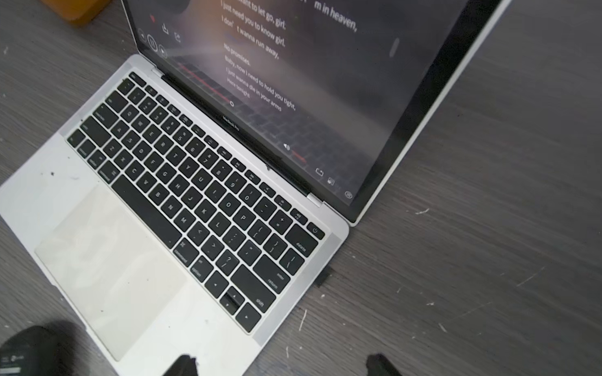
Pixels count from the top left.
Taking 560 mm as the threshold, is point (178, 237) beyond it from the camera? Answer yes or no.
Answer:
No.
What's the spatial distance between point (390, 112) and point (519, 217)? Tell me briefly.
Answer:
The distance separating point (390, 112) and point (519, 217) is roughly 176 mm.
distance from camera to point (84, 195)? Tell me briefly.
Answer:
The camera depth at point (84, 195) is 262 mm.
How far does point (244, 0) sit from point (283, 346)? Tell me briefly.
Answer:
The Euclidean distance from point (283, 346) to point (244, 0) measures 235 mm.
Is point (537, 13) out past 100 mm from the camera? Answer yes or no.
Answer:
Yes.
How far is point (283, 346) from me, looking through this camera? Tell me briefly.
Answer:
The camera sees point (283, 346) at a depth of 213 mm.
